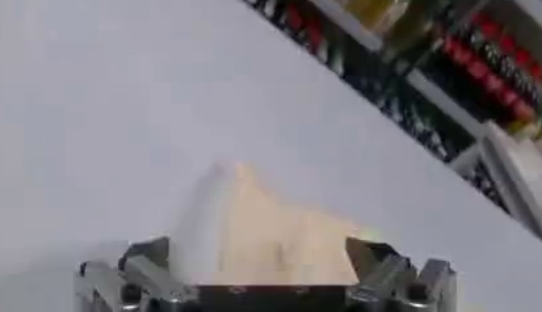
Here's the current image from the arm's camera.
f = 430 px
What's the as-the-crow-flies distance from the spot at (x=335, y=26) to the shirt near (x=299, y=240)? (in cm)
Approx. 130.5 centimeters.

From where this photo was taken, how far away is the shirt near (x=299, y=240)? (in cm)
Approx. 31.7 centimeters.

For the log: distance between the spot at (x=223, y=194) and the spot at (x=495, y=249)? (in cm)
Approx. 44.1 centimeters.

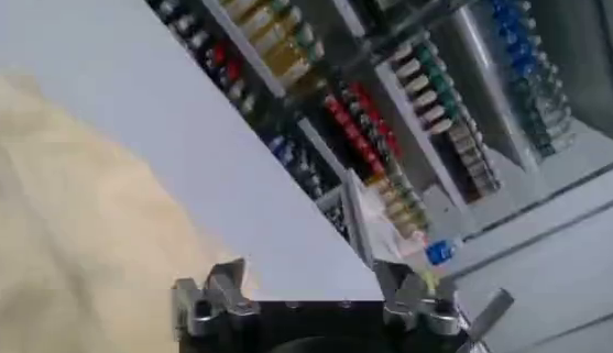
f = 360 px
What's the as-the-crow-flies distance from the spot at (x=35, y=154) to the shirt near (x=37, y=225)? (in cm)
Approx. 5.6 centimeters.

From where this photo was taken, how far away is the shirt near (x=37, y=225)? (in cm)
Approx. 20.7 centimeters.

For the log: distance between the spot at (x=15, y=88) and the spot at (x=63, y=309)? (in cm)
Approx. 16.2 centimeters.

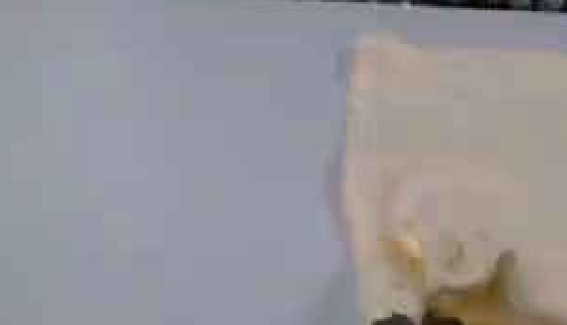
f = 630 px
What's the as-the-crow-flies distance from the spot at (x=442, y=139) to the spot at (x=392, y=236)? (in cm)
Approx. 9.4 centimeters.

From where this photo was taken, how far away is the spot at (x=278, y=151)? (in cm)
Approx. 33.6 centimeters.

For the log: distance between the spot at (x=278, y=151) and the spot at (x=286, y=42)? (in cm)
Approx. 14.4 centimeters.

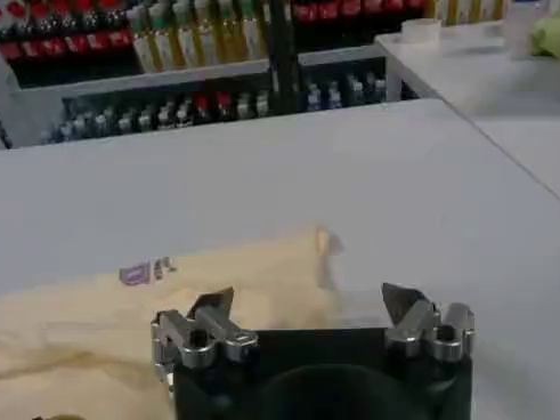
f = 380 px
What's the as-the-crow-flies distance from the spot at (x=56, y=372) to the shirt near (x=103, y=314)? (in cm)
Approx. 5.0 centimeters.

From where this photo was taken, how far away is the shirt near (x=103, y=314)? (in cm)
Approx. 29.4 centimeters.

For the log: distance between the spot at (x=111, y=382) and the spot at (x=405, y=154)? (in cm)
Approx. 37.6 centimeters.

